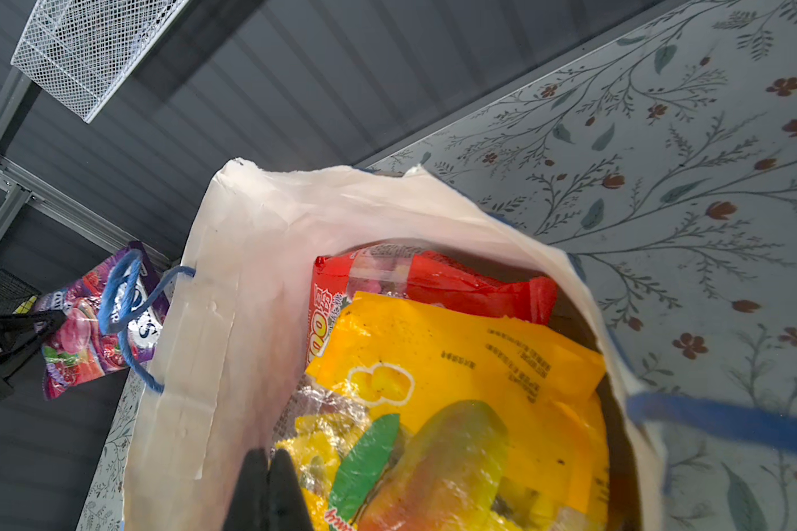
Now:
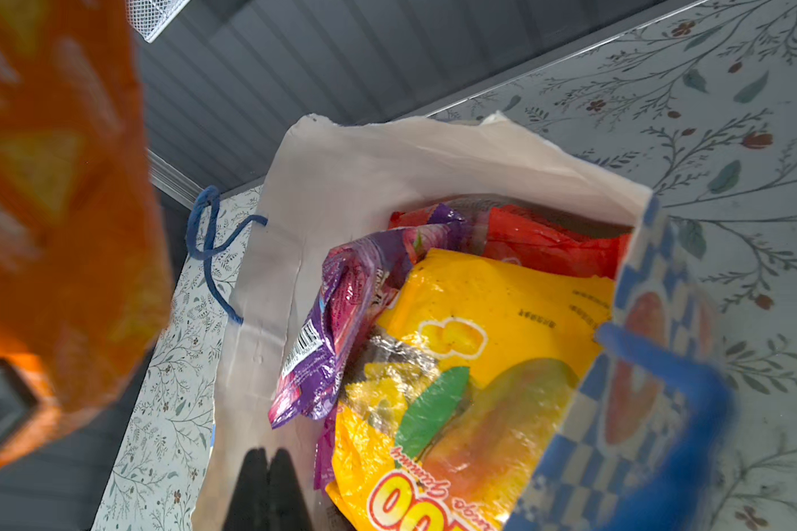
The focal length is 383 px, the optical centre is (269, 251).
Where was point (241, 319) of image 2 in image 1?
[162, 387]
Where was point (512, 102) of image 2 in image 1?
[424, 158]
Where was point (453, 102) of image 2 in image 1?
[377, 160]
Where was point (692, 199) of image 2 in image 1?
[571, 235]
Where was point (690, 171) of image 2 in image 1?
[566, 211]
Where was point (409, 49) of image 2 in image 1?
[332, 116]
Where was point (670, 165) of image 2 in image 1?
[551, 207]
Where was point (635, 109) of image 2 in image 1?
[520, 159]
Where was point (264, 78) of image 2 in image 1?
[207, 147]
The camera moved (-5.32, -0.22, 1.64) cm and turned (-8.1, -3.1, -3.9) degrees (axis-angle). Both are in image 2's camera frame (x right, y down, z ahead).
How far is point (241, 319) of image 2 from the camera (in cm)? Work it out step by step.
Match in image 1: (162, 387)
Lens distortion: small, but non-square pixels can throw off triangulation
Depth ≈ 30.3 cm
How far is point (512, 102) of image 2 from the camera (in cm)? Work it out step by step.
Match in image 1: (424, 158)
Lens distortion: small, but non-square pixels can throw off triangulation
Depth ≈ 48.7 cm
